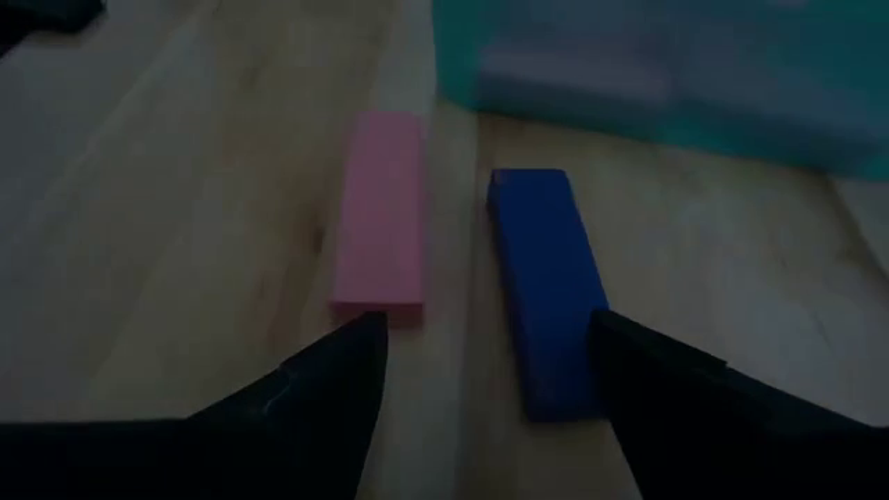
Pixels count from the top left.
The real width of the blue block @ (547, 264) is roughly 2.6 centimeters.
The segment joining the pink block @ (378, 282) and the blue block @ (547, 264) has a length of 4.8 centimeters.
